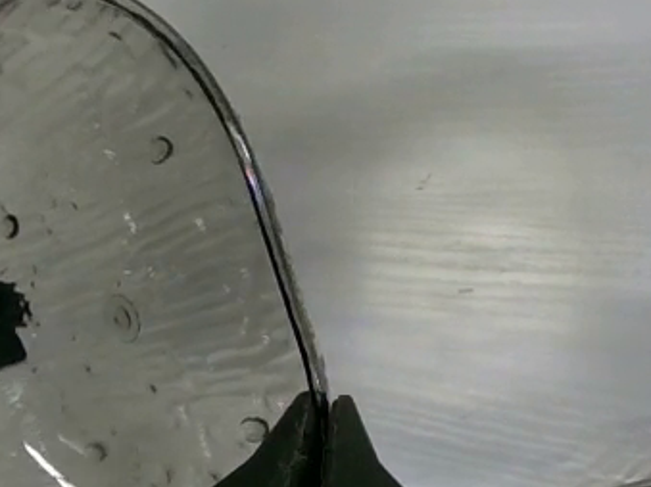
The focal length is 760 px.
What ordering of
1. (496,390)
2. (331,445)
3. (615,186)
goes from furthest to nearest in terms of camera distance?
(496,390) > (615,186) > (331,445)

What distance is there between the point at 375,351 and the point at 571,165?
97 millimetres

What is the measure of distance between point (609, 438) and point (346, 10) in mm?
178

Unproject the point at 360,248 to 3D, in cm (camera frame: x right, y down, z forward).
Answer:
(1.3, 0.2, 28.4)

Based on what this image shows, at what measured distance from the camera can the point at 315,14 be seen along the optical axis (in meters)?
0.291

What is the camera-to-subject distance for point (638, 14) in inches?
9.26

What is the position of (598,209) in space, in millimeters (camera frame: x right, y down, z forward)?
(88, -11, 242)

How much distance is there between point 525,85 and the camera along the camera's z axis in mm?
253

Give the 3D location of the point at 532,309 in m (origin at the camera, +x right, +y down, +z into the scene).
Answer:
(0.070, 0.023, 0.253)

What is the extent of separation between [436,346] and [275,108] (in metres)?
0.112

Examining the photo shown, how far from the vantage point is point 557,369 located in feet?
0.816

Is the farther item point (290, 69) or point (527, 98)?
point (290, 69)

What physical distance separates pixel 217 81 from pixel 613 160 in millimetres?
159

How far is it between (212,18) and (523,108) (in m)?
0.134

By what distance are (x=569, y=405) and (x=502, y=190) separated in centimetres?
7.6

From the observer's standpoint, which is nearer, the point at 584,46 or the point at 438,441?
the point at 584,46

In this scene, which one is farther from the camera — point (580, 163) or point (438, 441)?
point (438, 441)

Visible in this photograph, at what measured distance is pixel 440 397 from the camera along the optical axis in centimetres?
26.9

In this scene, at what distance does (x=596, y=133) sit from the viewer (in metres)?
0.242

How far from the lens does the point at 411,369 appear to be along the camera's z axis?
0.275 metres

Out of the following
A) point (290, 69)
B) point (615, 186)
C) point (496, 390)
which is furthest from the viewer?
point (290, 69)

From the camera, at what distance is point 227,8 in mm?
310

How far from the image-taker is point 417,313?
0.273 metres
